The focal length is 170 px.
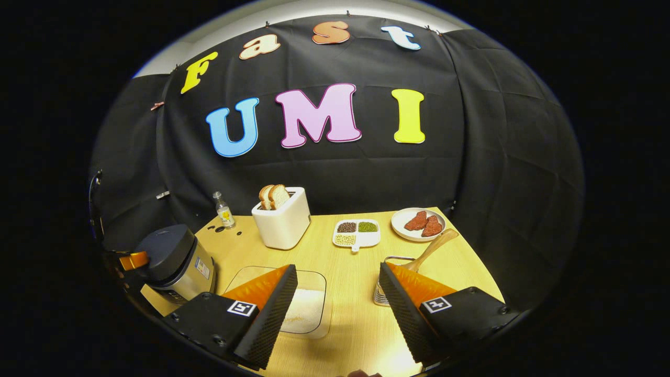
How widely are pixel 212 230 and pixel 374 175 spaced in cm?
87.6

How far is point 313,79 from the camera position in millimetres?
612

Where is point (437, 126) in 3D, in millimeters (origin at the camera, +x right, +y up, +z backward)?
(518, 380, -679)

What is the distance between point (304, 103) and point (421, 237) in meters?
0.769

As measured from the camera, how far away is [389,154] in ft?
2.412

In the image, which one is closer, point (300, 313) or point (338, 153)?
point (300, 313)

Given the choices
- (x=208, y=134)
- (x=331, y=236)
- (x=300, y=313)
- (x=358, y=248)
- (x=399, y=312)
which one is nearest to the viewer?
(x=399, y=312)

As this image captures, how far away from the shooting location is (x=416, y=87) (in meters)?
0.614

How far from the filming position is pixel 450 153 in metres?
0.721

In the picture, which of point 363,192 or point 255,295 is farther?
point 363,192

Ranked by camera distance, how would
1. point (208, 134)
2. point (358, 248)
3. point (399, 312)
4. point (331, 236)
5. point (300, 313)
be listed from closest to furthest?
point (399, 312) < point (300, 313) < point (358, 248) < point (331, 236) < point (208, 134)

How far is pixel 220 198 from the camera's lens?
0.614 meters

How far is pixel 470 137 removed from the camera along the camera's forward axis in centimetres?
65.1

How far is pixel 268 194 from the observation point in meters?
0.486

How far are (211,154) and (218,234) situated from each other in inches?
19.65

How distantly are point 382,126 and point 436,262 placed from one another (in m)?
0.651

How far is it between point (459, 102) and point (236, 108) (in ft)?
4.003

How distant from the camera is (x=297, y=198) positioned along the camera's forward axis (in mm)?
568

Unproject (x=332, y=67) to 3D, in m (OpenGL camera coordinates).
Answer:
(-0.020, 0.679, -0.589)

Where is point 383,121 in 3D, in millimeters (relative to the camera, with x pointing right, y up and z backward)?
(219, 372, -684)

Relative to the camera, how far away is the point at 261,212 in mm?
470

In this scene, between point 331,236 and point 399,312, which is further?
point 331,236

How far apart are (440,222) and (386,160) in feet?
1.314
